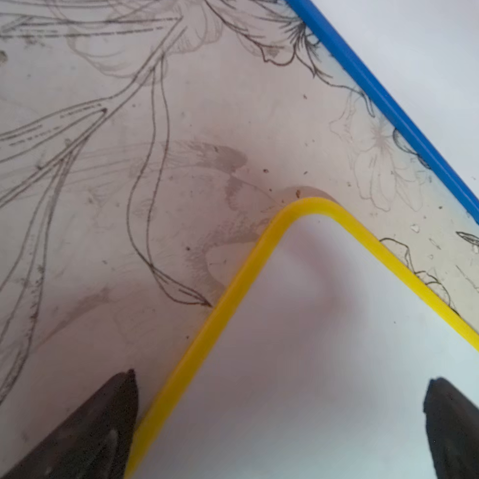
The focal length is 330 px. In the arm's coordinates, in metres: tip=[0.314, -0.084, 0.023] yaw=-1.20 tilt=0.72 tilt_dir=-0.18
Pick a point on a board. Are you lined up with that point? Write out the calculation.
Board: pixel (284, 420)
Going straight down, the gripper lands at: (262, 376)
Gap right in the image ≈ 0.008 m
Gap up in the image ≈ -0.014 m
Image right, in the arm's axes = (cos(yaw), sin(yaw)) = (cos(-1.20), sin(-1.20)) = (0.362, -0.932)
Image up, in the arm's axes = (-sin(yaw), cos(yaw)) = (0.932, 0.362)
Move = gap right × image right + gap up × image up = 0.008 × (0.362, -0.932) + (-0.014) × (0.932, 0.362) = (-0.010, -0.013) m
New position = tip + move = (0.314, -0.084) + (-0.010, -0.013) = (0.304, -0.097) m
Length of the move = √((-0.010)² + (-0.013)²) = 0.016 m
Lined up (within 0.02 m)? 0.016 < 0.02, so yes
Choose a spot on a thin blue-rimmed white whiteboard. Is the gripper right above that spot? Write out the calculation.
Thin blue-rimmed white whiteboard: pixel (464, 13)
Going straight down, the gripper lands at: (262, 376)
Gap right in the image ≈ 0.107 m
Gap up in the image ≈ 0.151 m
Image right, in the arm's axes = (cos(yaw), sin(yaw)) = (cos(-1.20), sin(-1.20)) = (0.362, -0.932)
Image up, in the arm's axes = (-sin(yaw), cos(yaw)) = (0.932, 0.362)
Move = gap right × image right + gap up × image up = 0.107 × (0.362, -0.932) + 0.151 × (0.932, 0.362) = (0.179, -0.045) m
New position = tip + move = (0.314, -0.084) + (0.179, -0.045) = (0.493, -0.129) m
Length of the move = √(0.179² + (-0.045)²) = 0.185 m
Lined up (within 0.02 m)? 0.185 ≥ 0.02, so no
